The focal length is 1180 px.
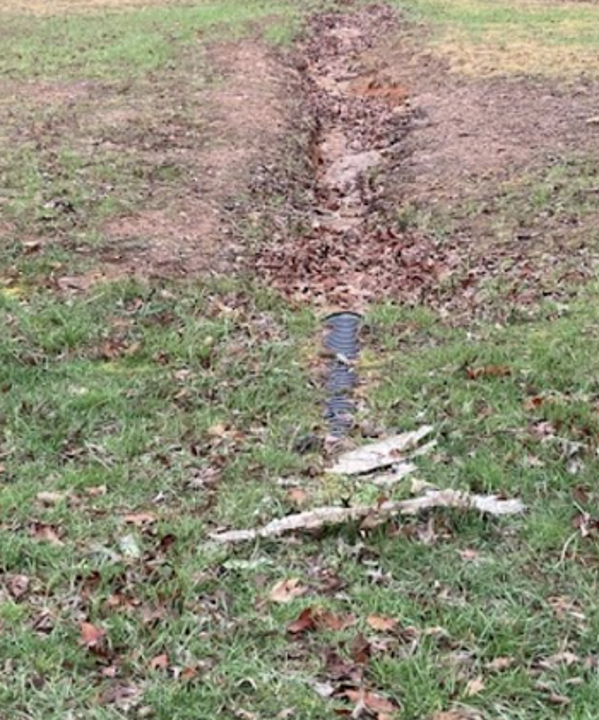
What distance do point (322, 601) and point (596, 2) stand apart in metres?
18.0

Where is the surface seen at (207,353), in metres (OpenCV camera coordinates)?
(-0.44, -0.04, 5.75)

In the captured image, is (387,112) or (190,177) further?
(387,112)

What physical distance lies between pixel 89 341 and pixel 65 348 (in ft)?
0.44

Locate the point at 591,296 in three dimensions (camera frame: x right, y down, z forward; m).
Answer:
(1.56, -0.34, 6.27)

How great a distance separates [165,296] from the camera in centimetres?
639

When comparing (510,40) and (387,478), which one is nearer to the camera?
(387,478)

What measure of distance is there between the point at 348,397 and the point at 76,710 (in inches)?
93.6

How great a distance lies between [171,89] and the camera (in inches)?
450

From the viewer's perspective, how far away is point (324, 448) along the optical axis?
487 cm

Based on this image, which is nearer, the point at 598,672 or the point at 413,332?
the point at 598,672

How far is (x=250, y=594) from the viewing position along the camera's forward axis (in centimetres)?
387

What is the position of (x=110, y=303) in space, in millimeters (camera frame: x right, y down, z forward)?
(-1000, -304, 6235)

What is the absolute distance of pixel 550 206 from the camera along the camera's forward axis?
7.95m

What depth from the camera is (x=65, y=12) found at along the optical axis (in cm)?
1728

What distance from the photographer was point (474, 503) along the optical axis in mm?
4294

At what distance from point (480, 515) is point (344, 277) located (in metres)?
3.15

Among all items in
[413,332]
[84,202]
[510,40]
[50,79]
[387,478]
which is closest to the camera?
[387,478]

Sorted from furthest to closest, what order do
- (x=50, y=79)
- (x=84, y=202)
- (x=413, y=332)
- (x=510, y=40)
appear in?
(x=510, y=40) → (x=50, y=79) → (x=84, y=202) → (x=413, y=332)

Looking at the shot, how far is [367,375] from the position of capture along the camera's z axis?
5.63 m

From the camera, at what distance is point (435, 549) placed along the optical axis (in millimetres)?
4101

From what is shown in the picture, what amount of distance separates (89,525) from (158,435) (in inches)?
31.1

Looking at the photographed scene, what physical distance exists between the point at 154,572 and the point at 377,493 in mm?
918
